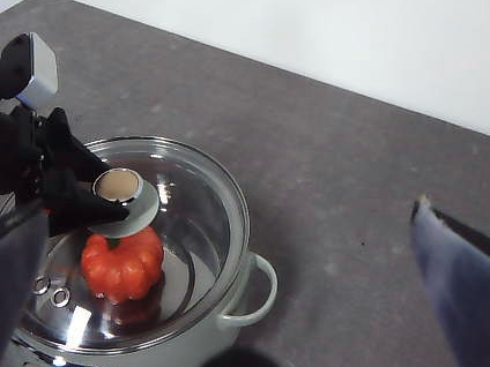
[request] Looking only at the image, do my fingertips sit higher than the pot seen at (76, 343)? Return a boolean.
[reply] true
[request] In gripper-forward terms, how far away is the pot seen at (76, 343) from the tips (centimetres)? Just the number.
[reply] 20.0
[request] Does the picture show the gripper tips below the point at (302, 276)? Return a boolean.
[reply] false
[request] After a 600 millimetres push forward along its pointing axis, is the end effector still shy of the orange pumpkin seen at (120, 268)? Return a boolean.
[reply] false
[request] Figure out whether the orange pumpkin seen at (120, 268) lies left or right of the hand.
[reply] left
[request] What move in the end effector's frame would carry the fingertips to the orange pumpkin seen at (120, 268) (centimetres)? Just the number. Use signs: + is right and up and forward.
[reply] -10.3, -24.3, 29.2
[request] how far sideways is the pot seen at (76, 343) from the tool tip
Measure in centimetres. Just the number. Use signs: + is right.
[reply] -11.9
